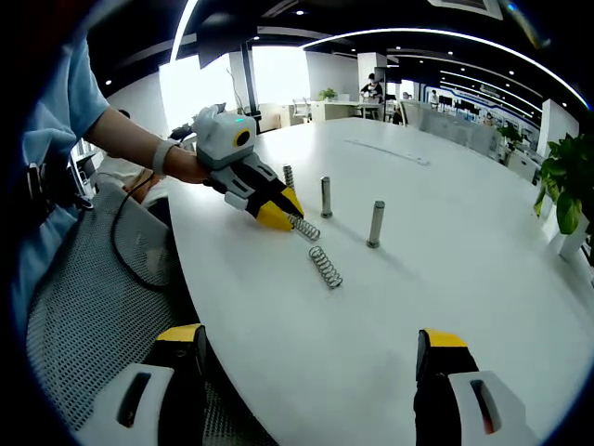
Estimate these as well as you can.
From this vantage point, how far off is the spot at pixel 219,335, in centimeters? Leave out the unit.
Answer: 15.7
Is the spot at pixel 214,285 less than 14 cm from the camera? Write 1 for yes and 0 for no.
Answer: 0
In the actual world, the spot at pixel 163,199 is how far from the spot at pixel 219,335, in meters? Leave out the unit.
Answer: 0.985
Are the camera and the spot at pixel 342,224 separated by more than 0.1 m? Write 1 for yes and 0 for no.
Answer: 1
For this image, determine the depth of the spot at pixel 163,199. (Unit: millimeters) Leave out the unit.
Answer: 824
